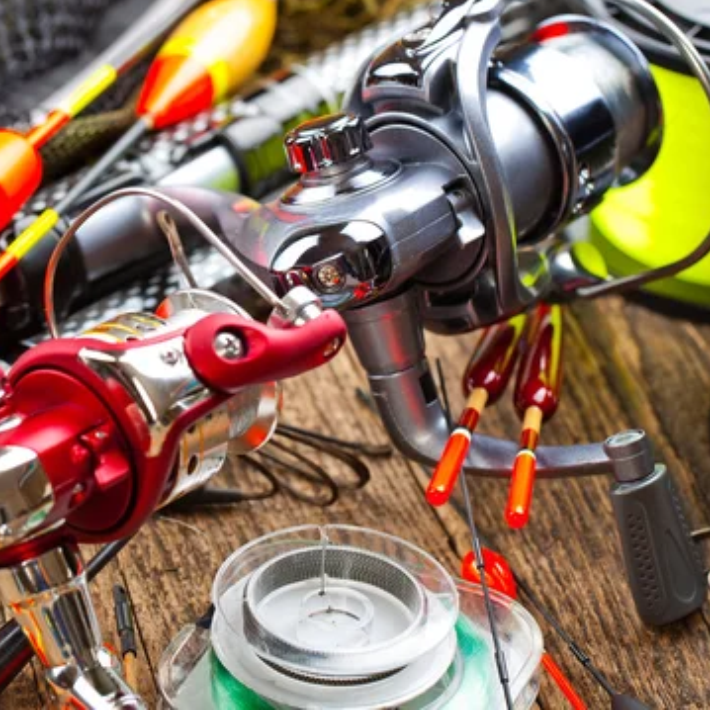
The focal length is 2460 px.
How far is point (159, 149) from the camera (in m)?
0.56
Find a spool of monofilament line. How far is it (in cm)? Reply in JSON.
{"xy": [349, 629], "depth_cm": 43.4}
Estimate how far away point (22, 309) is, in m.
0.52
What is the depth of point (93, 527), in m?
0.41
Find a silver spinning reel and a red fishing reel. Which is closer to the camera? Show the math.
Silver spinning reel: at (485, 224), depth ≈ 46.2 cm
Red fishing reel: at (105, 424), depth ≈ 40.1 cm
Depths: 40.1 < 46.2
Closer: red fishing reel
